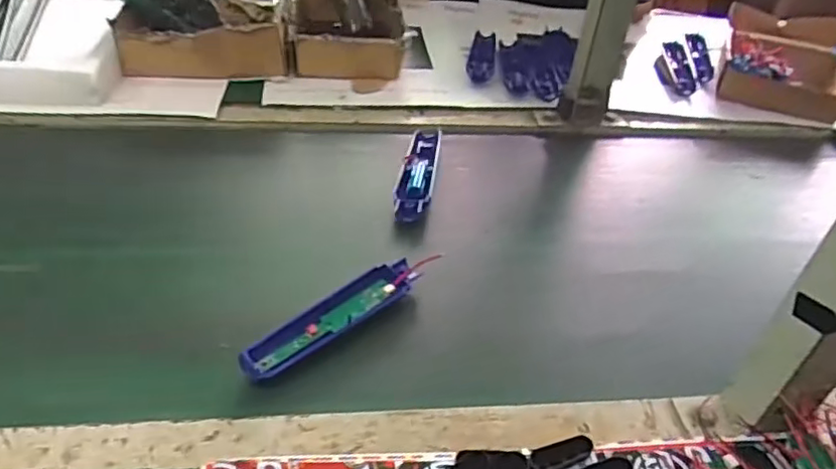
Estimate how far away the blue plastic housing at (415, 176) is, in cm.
69.9
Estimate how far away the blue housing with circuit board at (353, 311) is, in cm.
51.6
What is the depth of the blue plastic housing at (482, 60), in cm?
91.1
